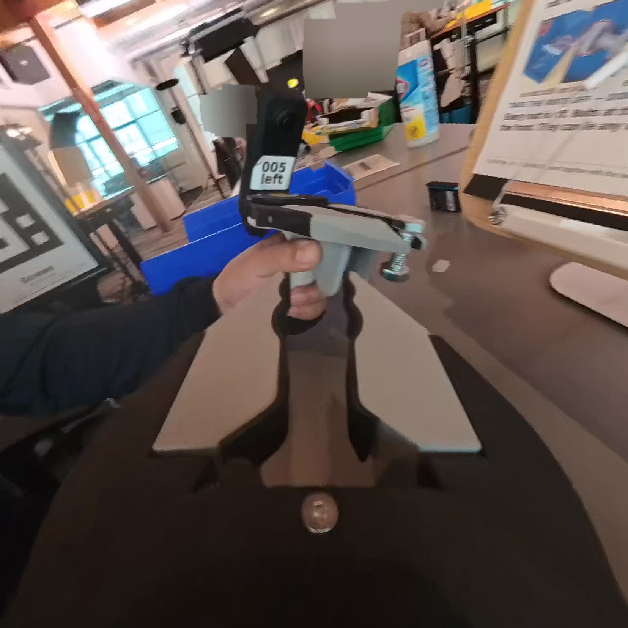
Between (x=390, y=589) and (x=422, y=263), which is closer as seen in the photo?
(x=390, y=589)

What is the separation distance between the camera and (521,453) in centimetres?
6.3

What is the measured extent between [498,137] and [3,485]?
0.598 meters

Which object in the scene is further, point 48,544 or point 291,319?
point 291,319

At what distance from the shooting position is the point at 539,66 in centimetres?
18.7

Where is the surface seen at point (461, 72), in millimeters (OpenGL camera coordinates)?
(2026, 3342, -4026)

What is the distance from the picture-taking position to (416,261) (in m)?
0.361

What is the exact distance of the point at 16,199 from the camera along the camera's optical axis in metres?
0.593

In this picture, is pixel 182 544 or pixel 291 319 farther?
pixel 291 319

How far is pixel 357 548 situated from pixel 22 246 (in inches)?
33.09

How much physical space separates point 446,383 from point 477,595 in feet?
0.142

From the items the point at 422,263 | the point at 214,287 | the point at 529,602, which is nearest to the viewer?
the point at 529,602

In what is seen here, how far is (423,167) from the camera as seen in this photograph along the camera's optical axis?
64.4cm

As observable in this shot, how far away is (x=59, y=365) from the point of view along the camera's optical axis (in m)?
0.330

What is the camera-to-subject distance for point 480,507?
5.5cm

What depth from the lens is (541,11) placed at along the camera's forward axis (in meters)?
0.184

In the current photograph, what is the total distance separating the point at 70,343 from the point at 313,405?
10.76 inches

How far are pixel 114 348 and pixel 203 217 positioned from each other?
309 millimetres

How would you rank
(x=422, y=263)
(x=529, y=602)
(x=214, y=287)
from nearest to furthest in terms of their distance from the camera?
(x=529, y=602) → (x=214, y=287) → (x=422, y=263)

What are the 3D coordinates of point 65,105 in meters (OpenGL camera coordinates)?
(-3.575, 3.022, -4.326)

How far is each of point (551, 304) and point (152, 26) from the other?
6724 millimetres

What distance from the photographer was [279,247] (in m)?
0.227

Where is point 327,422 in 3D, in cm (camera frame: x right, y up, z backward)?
(1.0, -7.9, -22.9)
